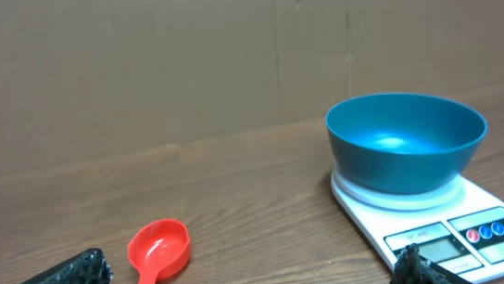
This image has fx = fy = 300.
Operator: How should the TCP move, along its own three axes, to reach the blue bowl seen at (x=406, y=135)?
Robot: Shift 20.6 centimetres right, 8.0 centimetres down and 31.3 centimetres forward.
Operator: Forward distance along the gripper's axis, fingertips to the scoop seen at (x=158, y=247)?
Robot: 18.7 centimetres or so.
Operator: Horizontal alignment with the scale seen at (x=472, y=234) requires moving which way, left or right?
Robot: Pretty sure it's right.
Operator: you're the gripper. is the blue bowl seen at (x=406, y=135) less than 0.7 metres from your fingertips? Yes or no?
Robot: yes
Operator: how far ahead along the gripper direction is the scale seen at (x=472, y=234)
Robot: Still 16.1 centimetres.
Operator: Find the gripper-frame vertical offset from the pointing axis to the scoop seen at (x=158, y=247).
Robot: The TCP, moving up or down in the gripper frame to center on the scoop seen at (x=158, y=247), needs to go 16.3 centimetres down.
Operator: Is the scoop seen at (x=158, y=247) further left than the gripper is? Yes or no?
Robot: yes
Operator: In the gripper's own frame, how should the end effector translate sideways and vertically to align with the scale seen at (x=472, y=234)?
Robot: Aligning the claw with the scale seen at (x=472, y=234) in gripper coordinates takes 21.3 centimetres right and 12.3 centimetres down.
